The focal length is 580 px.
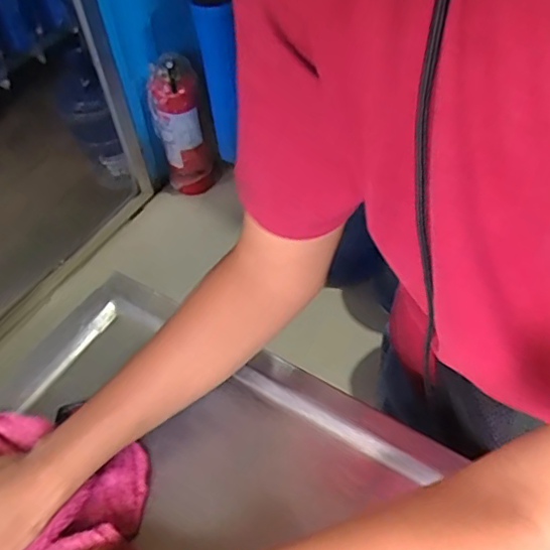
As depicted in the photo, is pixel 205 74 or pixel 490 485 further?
pixel 205 74

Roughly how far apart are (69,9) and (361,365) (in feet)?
5.41

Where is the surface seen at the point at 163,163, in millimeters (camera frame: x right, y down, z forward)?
(-355, -355, 1856)

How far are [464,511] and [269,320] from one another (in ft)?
0.66

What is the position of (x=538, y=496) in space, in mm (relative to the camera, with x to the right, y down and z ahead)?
(120, 101, 265)

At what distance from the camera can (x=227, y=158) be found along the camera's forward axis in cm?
176.7

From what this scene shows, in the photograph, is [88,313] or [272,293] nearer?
[272,293]

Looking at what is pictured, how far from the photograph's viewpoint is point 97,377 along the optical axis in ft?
1.83

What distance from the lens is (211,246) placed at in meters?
1.99

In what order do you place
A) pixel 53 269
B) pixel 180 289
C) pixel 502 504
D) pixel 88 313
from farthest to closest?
pixel 180 289 → pixel 53 269 → pixel 88 313 → pixel 502 504

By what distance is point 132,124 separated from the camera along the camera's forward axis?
169.3cm

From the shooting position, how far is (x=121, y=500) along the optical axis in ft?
1.52

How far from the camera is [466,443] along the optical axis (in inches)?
19.65

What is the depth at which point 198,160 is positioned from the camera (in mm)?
1813

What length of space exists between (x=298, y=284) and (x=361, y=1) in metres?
0.23

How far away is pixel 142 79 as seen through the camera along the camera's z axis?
64.40 inches

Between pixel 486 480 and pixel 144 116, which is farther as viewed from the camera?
pixel 144 116

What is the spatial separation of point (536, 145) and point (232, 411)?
339 mm

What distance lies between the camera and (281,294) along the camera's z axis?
0.44m

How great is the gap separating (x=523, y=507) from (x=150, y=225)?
5.603ft

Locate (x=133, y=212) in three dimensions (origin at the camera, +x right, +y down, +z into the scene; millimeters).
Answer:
(-448, -199, 1841)

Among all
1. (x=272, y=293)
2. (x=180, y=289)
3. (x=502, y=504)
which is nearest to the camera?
(x=502, y=504)

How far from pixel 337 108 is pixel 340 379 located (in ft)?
4.00
